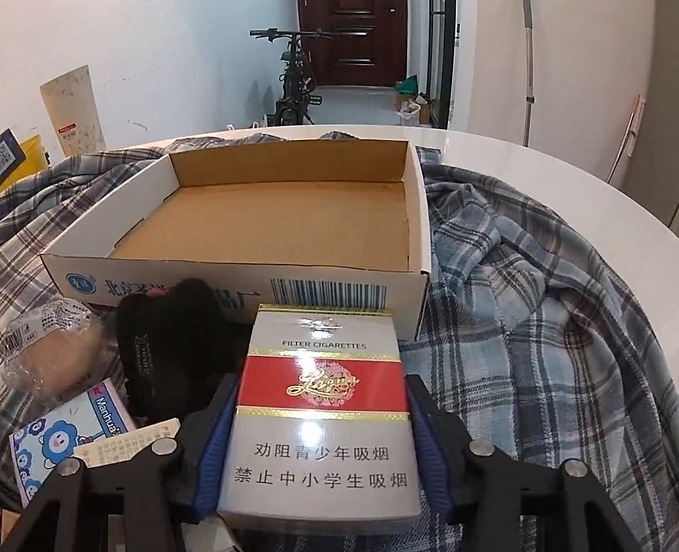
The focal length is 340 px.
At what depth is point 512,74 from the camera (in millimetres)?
1104

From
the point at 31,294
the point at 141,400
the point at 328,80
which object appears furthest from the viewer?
the point at 328,80

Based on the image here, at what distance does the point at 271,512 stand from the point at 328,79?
4.260m

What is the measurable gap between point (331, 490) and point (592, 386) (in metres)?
0.167

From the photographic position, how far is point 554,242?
0.206m

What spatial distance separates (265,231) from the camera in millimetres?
249

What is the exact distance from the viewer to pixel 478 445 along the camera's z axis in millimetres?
74

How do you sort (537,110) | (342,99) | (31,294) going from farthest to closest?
(342,99) → (537,110) → (31,294)

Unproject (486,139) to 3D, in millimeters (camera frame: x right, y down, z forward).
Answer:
(213, -197, 432)

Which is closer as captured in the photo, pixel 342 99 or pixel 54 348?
pixel 54 348

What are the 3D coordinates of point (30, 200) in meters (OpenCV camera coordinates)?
(-0.352, -0.094, 0.265)

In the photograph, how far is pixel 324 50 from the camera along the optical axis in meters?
3.340

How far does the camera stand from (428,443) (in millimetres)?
83

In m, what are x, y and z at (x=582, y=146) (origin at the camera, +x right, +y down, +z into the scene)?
(1.162, -0.629, 1.238)

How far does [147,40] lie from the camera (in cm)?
94.7

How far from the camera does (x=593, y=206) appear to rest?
0.312 metres

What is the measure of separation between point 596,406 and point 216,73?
2.055 m

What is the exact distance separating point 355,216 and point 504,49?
1.362 meters

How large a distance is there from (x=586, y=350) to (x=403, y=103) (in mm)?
3096

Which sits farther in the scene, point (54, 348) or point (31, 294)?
point (31, 294)

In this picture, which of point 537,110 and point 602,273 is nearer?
point 602,273

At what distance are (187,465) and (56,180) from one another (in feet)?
1.386

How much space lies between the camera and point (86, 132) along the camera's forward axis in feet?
1.214
